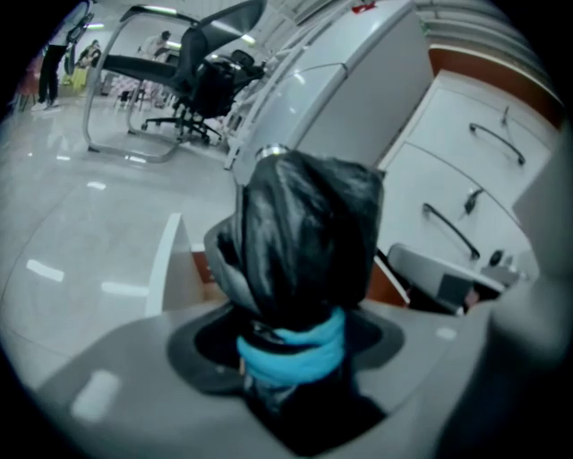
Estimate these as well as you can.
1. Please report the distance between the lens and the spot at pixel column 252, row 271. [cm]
6.0 cm
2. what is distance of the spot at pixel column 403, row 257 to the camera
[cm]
9.5 cm
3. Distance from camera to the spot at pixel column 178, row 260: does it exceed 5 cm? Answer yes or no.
yes
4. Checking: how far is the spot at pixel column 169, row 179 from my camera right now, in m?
0.432 m
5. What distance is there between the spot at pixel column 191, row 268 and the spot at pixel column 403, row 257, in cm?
23.3 cm
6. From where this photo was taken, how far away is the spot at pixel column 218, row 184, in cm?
63.4 cm
